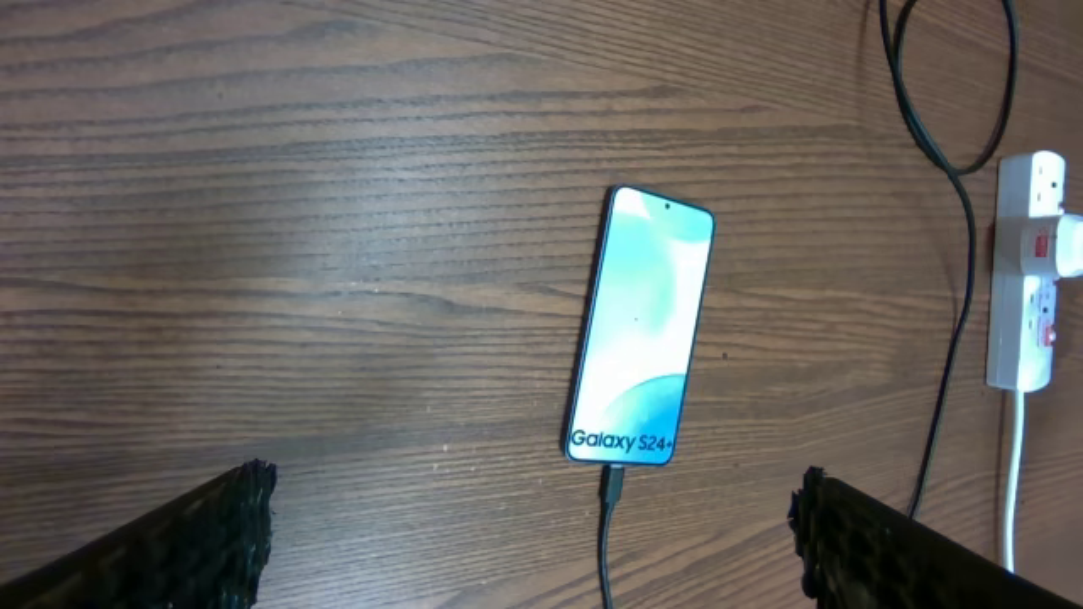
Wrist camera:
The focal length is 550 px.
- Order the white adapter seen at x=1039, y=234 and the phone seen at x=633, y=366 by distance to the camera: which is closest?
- the phone
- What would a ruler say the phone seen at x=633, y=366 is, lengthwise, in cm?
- 15.6 cm
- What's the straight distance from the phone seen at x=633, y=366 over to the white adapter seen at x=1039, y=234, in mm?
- 383 mm
